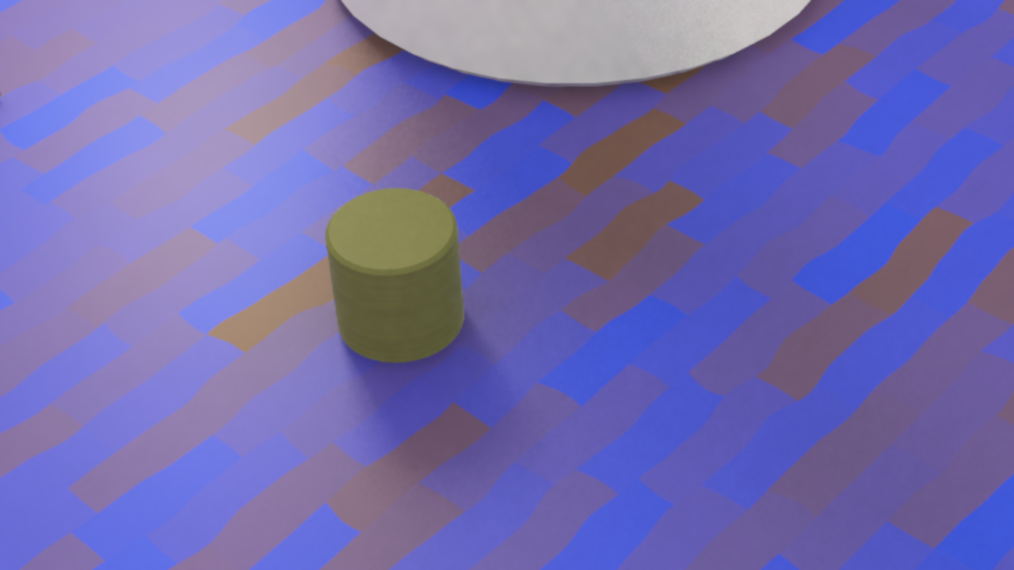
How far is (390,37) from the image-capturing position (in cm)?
47.0

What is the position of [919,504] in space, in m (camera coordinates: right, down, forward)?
(0.081, 0.043, 0.354)

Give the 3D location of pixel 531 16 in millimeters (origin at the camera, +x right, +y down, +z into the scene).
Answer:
(6, -66, 442)

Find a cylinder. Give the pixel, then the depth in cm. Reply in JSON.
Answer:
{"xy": [395, 275], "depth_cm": 37.1}

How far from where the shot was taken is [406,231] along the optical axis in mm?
379

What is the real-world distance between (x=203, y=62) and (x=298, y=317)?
0.342 feet

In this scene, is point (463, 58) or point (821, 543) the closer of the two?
point (821, 543)

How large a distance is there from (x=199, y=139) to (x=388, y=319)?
9.8 centimetres

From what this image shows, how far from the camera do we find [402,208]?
1.262 ft

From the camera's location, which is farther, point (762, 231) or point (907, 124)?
point (907, 124)

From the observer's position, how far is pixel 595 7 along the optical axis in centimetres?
43.8

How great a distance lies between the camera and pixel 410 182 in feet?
1.424

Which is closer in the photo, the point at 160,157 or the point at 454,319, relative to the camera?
the point at 454,319

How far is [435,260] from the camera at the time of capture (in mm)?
373

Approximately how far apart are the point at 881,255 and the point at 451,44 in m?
0.122

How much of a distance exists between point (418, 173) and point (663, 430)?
3.99 inches

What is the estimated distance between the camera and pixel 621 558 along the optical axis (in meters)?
0.347

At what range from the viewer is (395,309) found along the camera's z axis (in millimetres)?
377
